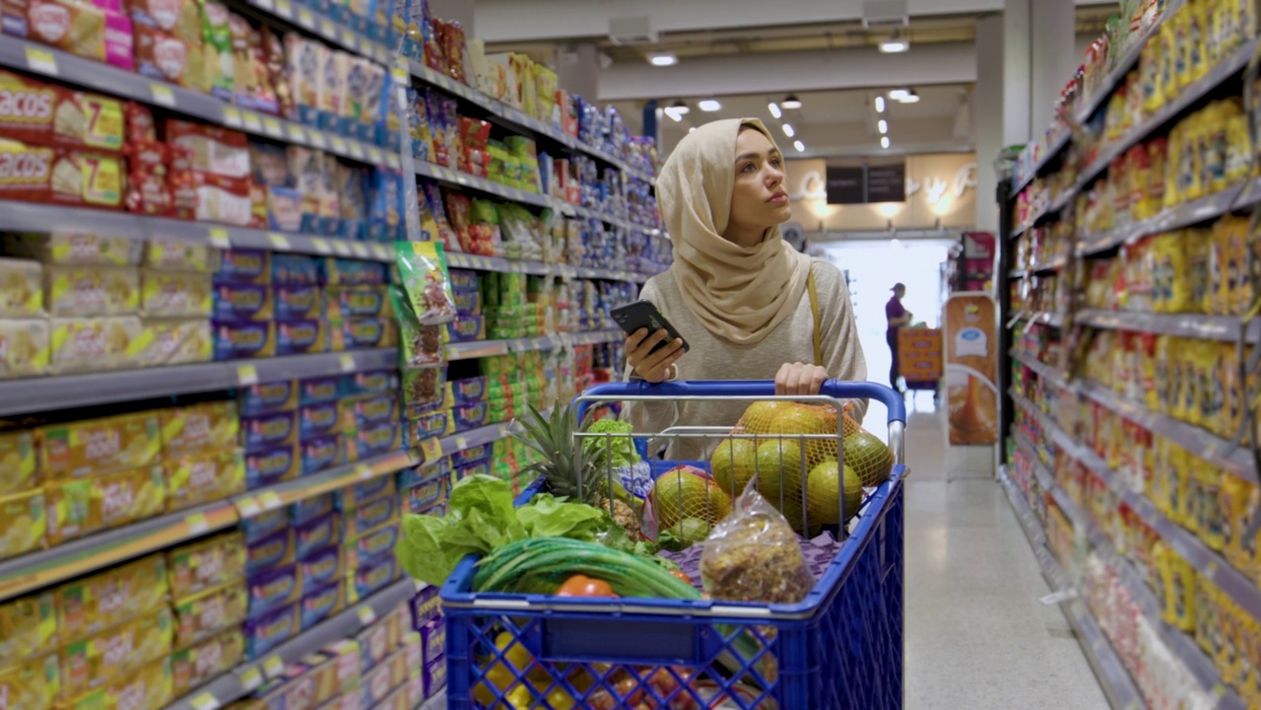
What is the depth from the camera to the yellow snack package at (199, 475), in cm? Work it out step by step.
Edges: (165, 486), (245, 469)
Real span across the view: about 19.0 cm
Apparent span = sqrt((245 - 165)^2 + (486 - 469)^2) = 82 px
Focal length: about 1070 px
Distance from the camera = focal length * real span / apparent span = 1070 * 19.0 / 82 = 247.9 cm
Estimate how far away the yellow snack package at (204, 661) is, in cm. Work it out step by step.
Edges: (172, 676), (245, 644)
Real span across the view: about 18.5 cm
Apparent span = sqrt((245 - 172)^2 + (676 - 644)^2) = 80 px
Distance from the camera = focal length * real span / apparent span = 1070 * 18.5 / 80 = 247.4 cm
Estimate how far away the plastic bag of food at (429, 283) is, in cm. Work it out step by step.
Edges: (416, 241), (436, 325)
Real span across the view: about 26.1 cm
Apparent span = sqrt((436 - 416)^2 + (325 - 241)^2) = 86 px
Distance from the camera = focal length * real span / apparent span = 1070 * 26.1 / 86 = 324.7 cm
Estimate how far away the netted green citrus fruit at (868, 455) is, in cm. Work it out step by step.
Edges: (868, 432), (868, 486)
Real span across the view: about 7.7 cm
Apparent span = 486 - 432 = 54 px
Distance from the camera = focal length * real span / apparent span = 1070 * 7.7 / 54 = 152.6 cm
